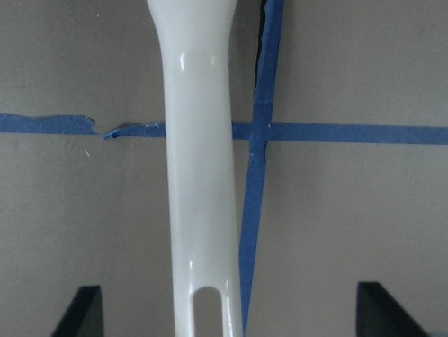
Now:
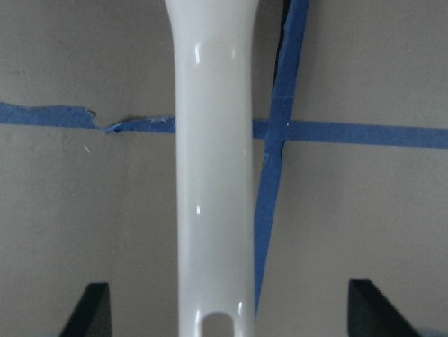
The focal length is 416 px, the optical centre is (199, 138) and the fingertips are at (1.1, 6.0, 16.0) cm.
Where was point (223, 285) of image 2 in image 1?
[211, 263]
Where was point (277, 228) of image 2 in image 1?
[264, 222]
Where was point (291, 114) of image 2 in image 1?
[272, 117]
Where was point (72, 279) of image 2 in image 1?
[76, 277]
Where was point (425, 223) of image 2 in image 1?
[402, 214]
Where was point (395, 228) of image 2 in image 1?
[374, 219]
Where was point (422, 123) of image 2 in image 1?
[391, 122]
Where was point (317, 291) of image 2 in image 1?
[305, 281]
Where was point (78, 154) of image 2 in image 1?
[80, 159]
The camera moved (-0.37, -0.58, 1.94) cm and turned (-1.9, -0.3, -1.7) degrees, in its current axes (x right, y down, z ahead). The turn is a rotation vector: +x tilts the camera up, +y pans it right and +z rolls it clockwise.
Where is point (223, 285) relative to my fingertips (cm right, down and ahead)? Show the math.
Match in image 1: (211, 263)
Lens distortion: small
With the camera's turn undone = (211, 263) rotated by (1.9, 0.3, 1.7) degrees = (210, 248)
Parallax in y = 248 - 285 = -37 px
Pixels from centre = 248 - 138 = 110 px
Depth = (focal length * move down - pixels from centre * move ahead) / parallax = (416 * (-0.58) - 110 * 1.94) / (-37) = (-241.28 - 213.4) / (-37) = -454.68 / (-37) = 12.3 cm
Right of the camera = (x - centre x) * depth / focal length = (223 - 199) * 12.3 / 416 = 0.7 cm
Down from the camera = (y - centre y) * depth / focal length = (285 - 138) * 12.3 / 416 = 4.3 cm
Offset = (right, down, depth) - fingertips = (0.7, 4.3, 12.3) - (1.1, 6.0, 16.0) = (-0.4, -1.7, -3.7) cm
Would the fingertips close on that exact spot? no
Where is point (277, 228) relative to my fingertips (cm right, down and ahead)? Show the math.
Match in image 1: (264, 222)
Lens distortion: small
With the camera's turn undone = (264, 222) rotated by (1.9, 0.3, 1.7) degrees = (264, 210)
Parallax in y = 210 - 228 = -18 px
Pixels from centre = 210 - 138 = 72 px
Depth = (focal length * move down - pixels from centre * move ahead) / parallax = (416 * (-0.58) - 72 * 1.94) / (-18) = (-241.28 - 139.68) / (-18) = -380.96 / (-18) = 21.2 cm
Right of the camera = (x - centre x) * depth / focal length = (277 - 199) * 21.2 / 416 = 4.0 cm
Down from the camera = (y - centre y) * depth / focal length = (228 - 138) * 21.2 / 416 = 4.6 cm
Offset = (right, down, depth) - fingertips = (4.0, 4.6, 21.2) - (1.1, 6.0, 16.0) = (2.9, -1.4, 5.2) cm
Would the fingertips close on that exact spot? no
